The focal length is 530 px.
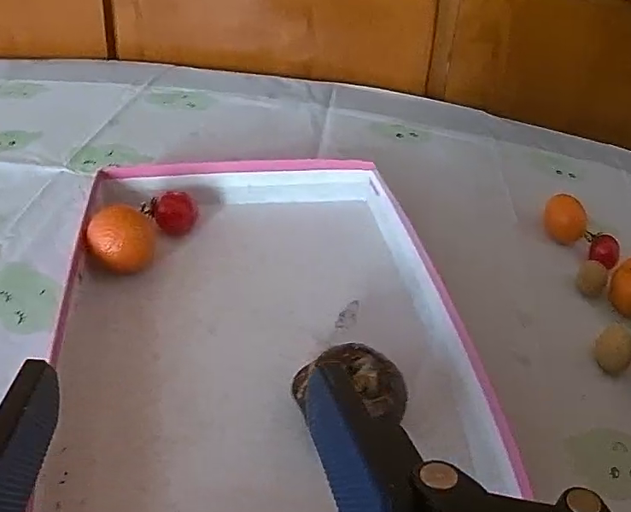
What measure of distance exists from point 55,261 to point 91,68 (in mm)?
329

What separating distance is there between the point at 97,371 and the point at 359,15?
44.3cm

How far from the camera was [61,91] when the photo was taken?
18.29 inches

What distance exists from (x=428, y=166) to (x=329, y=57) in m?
0.199

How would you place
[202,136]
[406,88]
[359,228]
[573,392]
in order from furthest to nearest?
[406,88] → [202,136] → [359,228] → [573,392]

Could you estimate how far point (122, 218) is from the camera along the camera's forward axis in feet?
0.867

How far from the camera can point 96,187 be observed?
11.94 inches

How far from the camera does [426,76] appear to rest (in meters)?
0.544

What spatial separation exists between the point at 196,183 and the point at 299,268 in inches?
3.52

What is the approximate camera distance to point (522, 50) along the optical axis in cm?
51.0

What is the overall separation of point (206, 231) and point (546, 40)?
1.414ft

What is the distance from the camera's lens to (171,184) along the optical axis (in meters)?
0.325

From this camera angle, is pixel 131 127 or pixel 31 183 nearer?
pixel 31 183

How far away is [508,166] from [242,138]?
0.239m

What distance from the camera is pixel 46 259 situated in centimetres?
28.5

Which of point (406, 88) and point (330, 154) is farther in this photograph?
point (406, 88)

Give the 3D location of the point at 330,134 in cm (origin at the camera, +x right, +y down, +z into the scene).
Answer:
(1.5, -10.3, 44.3)

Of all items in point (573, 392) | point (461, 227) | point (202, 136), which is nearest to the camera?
point (573, 392)

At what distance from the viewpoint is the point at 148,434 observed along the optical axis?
0.208m

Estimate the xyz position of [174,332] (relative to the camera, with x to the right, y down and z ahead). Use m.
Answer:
(-0.070, 0.039, 0.254)

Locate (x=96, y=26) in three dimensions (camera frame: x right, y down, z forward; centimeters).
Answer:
(-24.6, -27.3, 53.6)

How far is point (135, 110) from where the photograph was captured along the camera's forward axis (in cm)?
43.9

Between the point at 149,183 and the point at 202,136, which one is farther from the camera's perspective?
the point at 202,136
